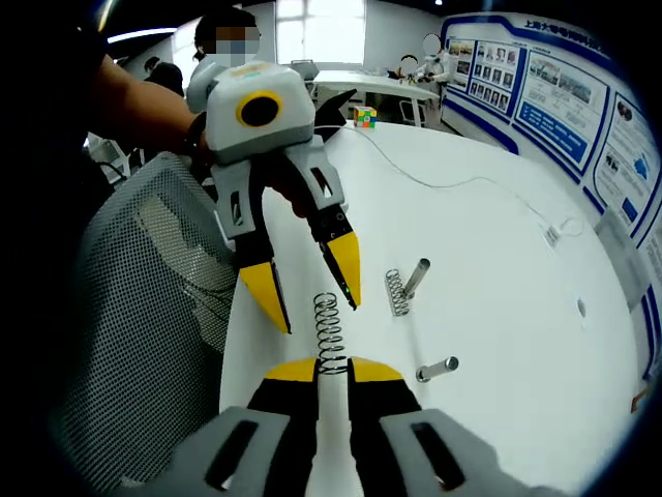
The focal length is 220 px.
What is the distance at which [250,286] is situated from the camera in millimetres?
129

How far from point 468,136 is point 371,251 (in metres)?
3.533

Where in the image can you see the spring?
(328, 330)

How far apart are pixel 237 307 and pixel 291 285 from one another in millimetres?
66

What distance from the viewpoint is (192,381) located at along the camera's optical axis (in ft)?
0.532

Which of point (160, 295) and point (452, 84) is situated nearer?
point (160, 295)

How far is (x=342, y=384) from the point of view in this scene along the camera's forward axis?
0.172 meters

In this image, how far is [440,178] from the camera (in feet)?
1.291

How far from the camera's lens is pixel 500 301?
0.222 meters

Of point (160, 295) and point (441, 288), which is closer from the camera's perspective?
point (160, 295)

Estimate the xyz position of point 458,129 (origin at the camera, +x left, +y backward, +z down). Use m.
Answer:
(-2.026, -2.727, -2.059)

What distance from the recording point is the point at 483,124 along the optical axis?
6.982ft

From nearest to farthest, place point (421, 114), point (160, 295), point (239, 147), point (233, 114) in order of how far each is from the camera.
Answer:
1. point (233, 114)
2. point (239, 147)
3. point (160, 295)
4. point (421, 114)

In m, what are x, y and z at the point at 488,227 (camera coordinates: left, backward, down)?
(-0.267, -0.310, -0.049)

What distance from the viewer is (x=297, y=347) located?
7.60 inches

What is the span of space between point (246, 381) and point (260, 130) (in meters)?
0.207

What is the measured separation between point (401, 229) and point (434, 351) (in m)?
0.171

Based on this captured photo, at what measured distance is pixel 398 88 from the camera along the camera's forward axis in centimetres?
145.9
